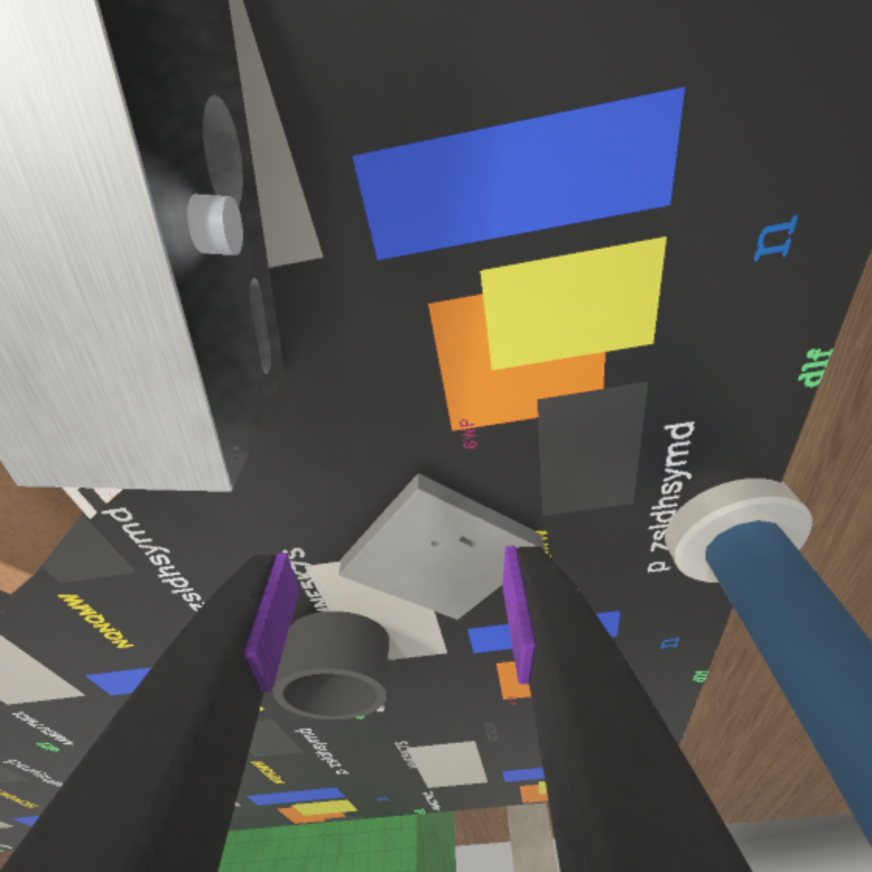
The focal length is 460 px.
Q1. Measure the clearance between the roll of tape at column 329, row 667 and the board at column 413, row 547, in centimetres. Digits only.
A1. 6

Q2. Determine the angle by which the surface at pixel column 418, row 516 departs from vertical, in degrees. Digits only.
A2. 90

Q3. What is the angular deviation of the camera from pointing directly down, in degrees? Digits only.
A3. 37

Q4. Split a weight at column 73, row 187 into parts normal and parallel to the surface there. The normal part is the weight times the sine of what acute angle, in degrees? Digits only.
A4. 90

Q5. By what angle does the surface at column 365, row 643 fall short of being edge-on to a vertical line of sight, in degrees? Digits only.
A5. 0

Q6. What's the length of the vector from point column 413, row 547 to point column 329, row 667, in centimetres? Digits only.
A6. 12

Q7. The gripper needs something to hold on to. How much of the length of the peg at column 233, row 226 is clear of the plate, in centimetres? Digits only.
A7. 1

